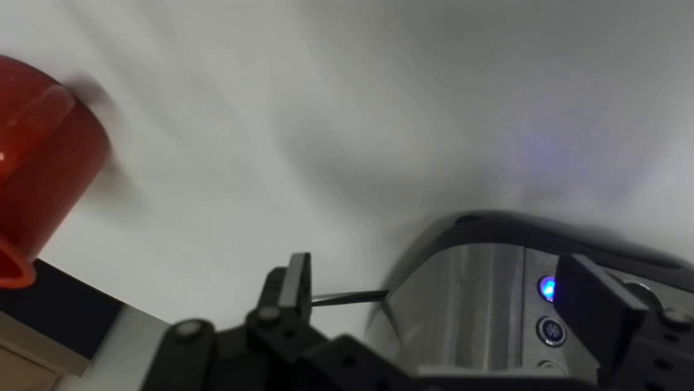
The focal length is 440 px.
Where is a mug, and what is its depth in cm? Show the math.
Pixel: (33, 135)
Edge pixels: (33, 68), (33, 281)
Size in pixels = 281 − 68 = 213 px
Physical size ≈ 9.9 cm
Distance from the camera = focal length × physical size / size in pixels = 440 × 9.9 / 213 = 20.5 cm
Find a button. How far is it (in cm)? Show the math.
Pixel: (553, 336)
Edge pixels: (537, 325), (565, 339)
Size in pixels = √((565 − 537)² + (339 − 325)²) = 31 px
Physical size ≈ 1.2 cm
Distance from the camera = focal length × physical size / size in pixels = 440 × 1.2 / 31 = 17.0 cm
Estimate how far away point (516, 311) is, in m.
0.180
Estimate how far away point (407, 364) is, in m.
0.206
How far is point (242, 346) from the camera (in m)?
0.111
